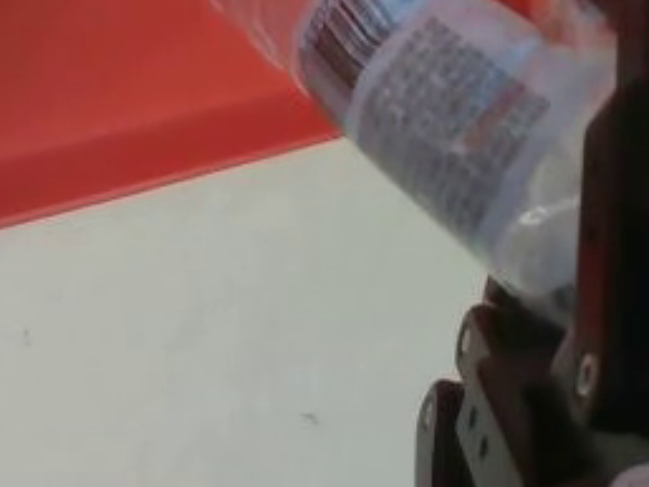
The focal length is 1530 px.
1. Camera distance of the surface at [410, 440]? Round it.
Close to 0.62 m.
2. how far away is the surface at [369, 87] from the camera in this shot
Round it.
It's 0.23 m away.
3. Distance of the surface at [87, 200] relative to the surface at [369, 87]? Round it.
It's about 0.18 m.
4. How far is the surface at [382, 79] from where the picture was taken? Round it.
I'd estimate 0.23 m.
